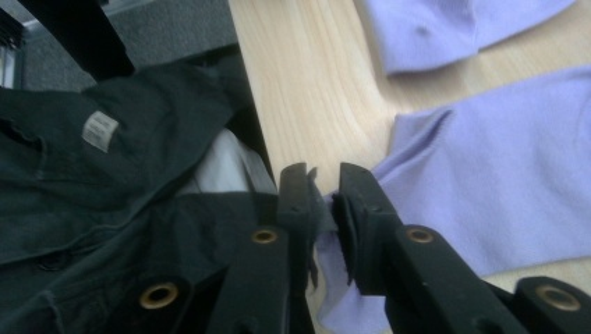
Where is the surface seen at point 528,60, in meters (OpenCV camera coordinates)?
(0.124, -0.057, 0.160)

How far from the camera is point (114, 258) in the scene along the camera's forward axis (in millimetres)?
204

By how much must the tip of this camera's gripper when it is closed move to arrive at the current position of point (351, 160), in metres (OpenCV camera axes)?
(0.020, -0.010, 0.041)

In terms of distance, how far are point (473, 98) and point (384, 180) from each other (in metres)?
0.07

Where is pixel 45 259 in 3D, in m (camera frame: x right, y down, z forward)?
(-0.167, 0.062, 0.201)

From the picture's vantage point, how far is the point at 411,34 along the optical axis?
5.95 inches

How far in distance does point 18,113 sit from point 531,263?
0.38m

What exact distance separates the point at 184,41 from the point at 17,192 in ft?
3.03

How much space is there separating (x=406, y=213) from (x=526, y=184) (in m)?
0.06

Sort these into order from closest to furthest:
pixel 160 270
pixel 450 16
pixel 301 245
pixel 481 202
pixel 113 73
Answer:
pixel 301 245 → pixel 481 202 → pixel 450 16 → pixel 160 270 → pixel 113 73

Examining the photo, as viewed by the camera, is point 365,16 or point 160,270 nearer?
point 365,16

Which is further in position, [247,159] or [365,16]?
[247,159]

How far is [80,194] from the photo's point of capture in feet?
0.76

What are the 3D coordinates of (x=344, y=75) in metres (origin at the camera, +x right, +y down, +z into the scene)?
(0.028, -0.051, 0.170)

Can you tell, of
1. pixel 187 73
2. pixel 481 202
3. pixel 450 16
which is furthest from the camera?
pixel 187 73

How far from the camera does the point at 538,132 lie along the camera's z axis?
0.15 m

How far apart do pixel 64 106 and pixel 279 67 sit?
0.23m

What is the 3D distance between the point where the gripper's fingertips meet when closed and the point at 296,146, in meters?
0.05

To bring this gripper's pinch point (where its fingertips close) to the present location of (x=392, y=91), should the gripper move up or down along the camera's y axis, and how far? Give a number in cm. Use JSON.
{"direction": "up", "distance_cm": 4.7}

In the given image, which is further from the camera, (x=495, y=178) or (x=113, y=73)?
(x=113, y=73)

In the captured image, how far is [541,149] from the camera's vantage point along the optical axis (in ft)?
0.47

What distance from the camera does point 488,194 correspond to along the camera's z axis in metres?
0.14

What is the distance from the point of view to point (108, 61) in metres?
0.41

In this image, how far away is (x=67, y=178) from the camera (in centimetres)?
23.6

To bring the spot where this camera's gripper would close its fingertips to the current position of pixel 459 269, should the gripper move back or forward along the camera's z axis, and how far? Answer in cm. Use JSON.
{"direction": "back", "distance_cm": 5.4}

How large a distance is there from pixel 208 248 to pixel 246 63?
13.4cm

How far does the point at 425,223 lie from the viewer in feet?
0.45
